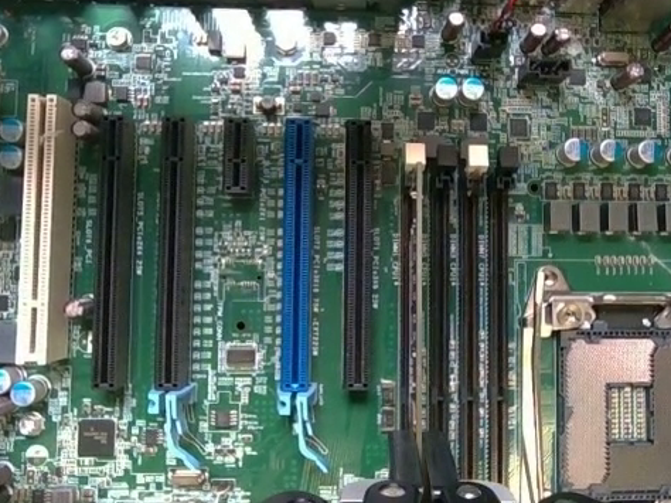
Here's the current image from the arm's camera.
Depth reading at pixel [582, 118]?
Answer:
Approximately 7.7 inches
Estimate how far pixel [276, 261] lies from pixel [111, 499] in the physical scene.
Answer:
Approximately 3.8 inches
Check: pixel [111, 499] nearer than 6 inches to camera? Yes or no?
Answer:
No
